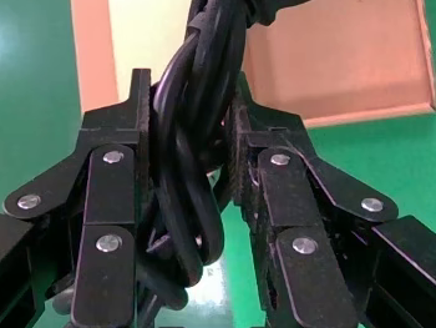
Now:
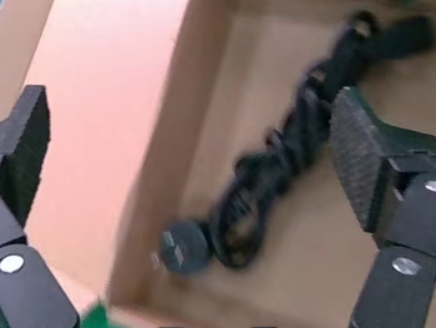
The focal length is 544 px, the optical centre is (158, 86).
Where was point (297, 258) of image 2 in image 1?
[335, 59]
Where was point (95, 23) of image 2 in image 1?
out of view
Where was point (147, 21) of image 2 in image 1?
out of view
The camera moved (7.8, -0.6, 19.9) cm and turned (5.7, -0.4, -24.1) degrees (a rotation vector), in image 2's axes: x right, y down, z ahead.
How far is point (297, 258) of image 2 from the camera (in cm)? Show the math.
In image 1: (335, 59)
Lens distortion: small
Without the rotation = (335, 59) rotated by (-5.7, 0.4, 24.1) degrees = (325, 188)
Shift in y = 188 − 258 = -70 px
Pixels from centre = 188 − 86 = 102 px
Depth = (focal length × move down − pixels from centre × move ahead) / shift = (544 × (-0.6) − 102 × 19.9) / (-70) = (-326.4 − 2029.8) / (-70) = -2356.2 / (-70) = 33.7 cm
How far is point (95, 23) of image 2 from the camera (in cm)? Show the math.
In image 1: out of view, so can't triangulate
Depth ≈ 42.0 cm
